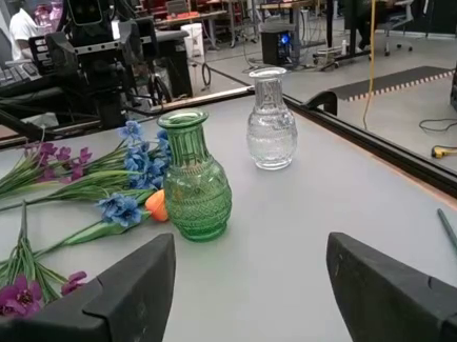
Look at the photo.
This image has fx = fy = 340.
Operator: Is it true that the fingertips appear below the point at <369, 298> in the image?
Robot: No
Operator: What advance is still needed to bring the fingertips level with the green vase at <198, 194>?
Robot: Approx. 0.219 meters
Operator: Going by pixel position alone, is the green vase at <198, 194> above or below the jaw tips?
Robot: Above
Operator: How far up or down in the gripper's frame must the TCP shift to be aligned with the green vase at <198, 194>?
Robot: 0.067 meters down
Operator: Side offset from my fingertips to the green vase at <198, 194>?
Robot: 0.034 meters to the left
